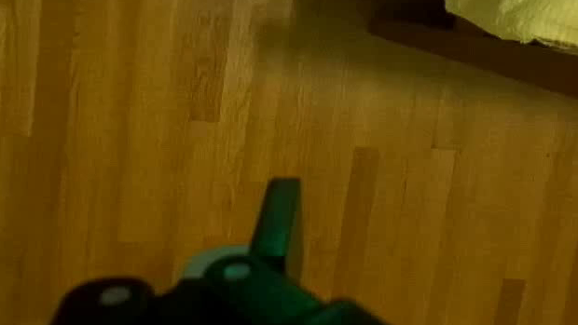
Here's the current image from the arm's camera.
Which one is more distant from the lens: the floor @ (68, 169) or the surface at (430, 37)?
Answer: It would be the floor @ (68, 169).
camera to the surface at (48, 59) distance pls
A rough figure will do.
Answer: About 138 centimetres from the camera.
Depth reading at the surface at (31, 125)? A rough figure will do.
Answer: 141 centimetres.
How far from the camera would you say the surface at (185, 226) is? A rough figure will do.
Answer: Depth: 150 centimetres.
